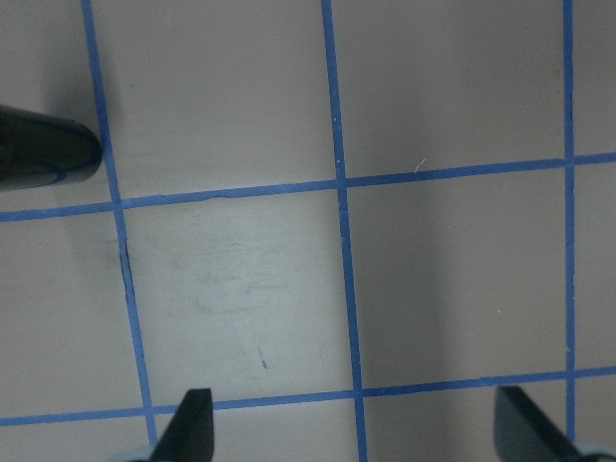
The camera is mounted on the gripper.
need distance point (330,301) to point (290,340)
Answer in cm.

That's roughly 6.2 cm.

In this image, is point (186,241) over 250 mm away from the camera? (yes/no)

Yes.

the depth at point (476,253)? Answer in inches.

The camera is 19.5 in from point (476,253).

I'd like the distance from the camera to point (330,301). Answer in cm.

I'd say 50.4 cm.

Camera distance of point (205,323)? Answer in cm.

51.0 cm or so.

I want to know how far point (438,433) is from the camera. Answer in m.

0.525 m or so.

